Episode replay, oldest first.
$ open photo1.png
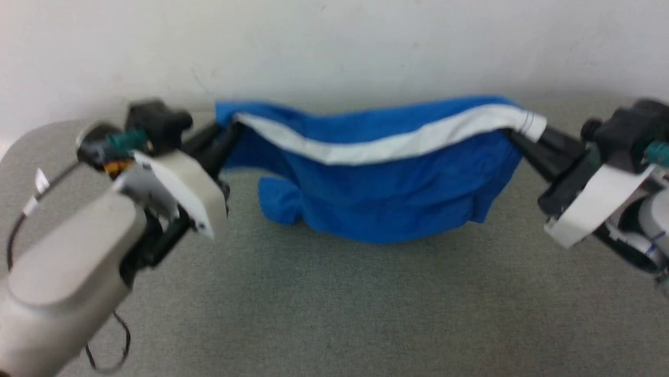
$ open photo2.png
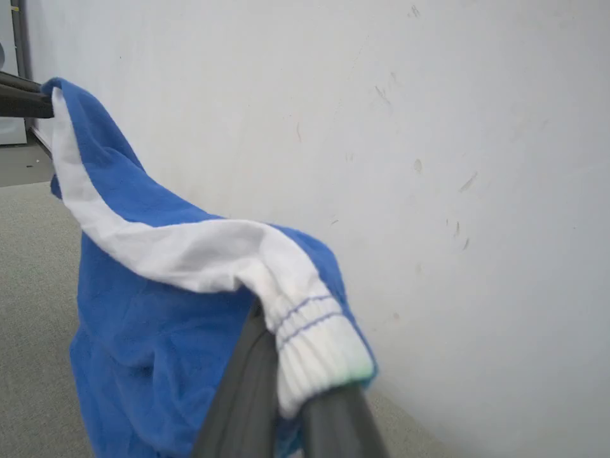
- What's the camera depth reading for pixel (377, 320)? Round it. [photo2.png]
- 48 centimeters
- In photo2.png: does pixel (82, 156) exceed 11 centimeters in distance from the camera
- yes
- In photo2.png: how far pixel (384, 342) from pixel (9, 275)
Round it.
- 52 centimeters
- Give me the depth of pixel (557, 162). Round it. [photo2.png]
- 31 centimeters
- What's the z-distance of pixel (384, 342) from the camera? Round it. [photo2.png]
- 49 centimeters
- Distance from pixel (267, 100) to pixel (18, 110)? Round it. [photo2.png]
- 35 centimeters
